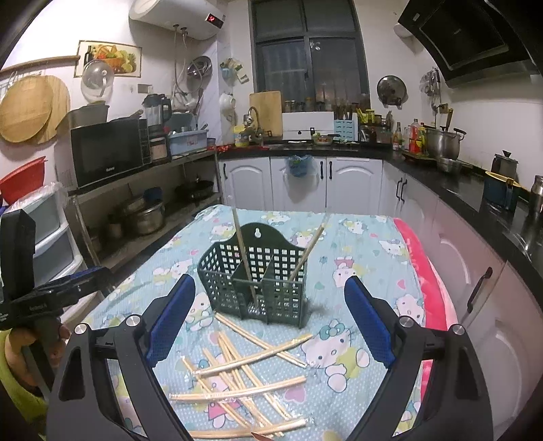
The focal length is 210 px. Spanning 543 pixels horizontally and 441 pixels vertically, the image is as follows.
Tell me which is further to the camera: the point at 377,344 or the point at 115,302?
the point at 115,302

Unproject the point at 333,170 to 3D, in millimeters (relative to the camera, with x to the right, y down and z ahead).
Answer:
(446, -365, 1378)

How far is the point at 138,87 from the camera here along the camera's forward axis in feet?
3.43

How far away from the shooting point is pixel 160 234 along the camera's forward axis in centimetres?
104.2

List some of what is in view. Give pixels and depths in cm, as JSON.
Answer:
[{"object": "pale blue cartoon-cat tablecloth", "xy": [370, 244], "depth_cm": 53.2}]

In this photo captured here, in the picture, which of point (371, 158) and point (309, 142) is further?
point (309, 142)

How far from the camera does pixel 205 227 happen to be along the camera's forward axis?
0.72m

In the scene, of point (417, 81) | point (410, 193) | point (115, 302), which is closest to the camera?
point (115, 302)

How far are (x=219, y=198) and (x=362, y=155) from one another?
45.97 inches

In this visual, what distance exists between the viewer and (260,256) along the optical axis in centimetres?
37.8

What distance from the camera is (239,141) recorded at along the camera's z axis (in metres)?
1.93

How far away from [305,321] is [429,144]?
1142mm

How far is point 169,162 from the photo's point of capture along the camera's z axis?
42.62 inches

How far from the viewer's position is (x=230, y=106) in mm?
1712

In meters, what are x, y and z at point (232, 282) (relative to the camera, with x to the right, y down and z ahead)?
(-0.058, 0.093, 0.315)

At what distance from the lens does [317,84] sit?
168.4cm

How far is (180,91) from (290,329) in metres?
1.93

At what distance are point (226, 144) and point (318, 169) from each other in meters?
0.96
